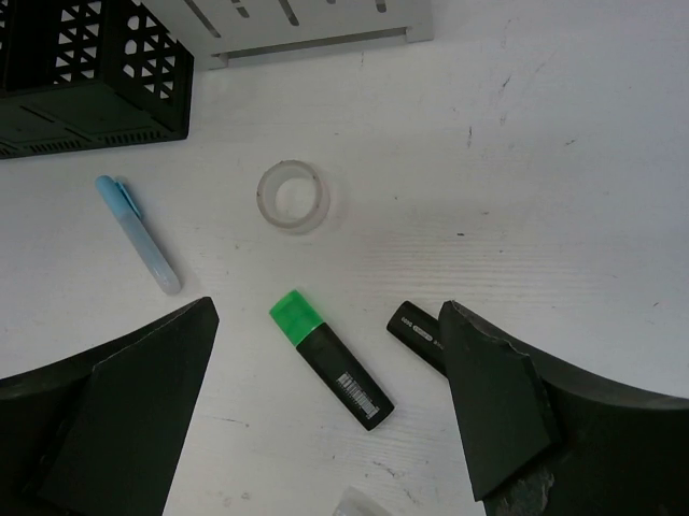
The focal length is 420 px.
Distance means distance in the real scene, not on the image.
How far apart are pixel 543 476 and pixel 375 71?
0.991 ft

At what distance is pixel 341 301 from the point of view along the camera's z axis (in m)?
0.297

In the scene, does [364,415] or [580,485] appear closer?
[580,485]

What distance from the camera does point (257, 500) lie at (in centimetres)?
29.2

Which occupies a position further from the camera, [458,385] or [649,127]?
[649,127]

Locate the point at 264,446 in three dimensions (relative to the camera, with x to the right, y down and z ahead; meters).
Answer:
(-0.057, 0.129, 0.297)

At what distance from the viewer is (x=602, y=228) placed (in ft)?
0.854

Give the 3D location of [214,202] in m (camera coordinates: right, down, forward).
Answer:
(-0.103, -0.049, 0.335)

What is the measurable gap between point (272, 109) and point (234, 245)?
112 mm

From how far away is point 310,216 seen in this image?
0.297 metres

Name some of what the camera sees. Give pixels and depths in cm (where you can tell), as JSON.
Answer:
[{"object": "clear tape ring", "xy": [293, 195]}, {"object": "green-capped marker", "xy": [329, 377], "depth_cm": 27.7}]

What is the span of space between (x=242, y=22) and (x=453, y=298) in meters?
0.241

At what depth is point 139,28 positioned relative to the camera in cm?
29.6

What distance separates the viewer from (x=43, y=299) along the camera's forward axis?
366 millimetres

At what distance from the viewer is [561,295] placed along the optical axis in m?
0.261

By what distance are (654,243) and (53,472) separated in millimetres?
301

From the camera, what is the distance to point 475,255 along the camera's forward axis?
27.8cm

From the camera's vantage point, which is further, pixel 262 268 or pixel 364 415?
pixel 262 268
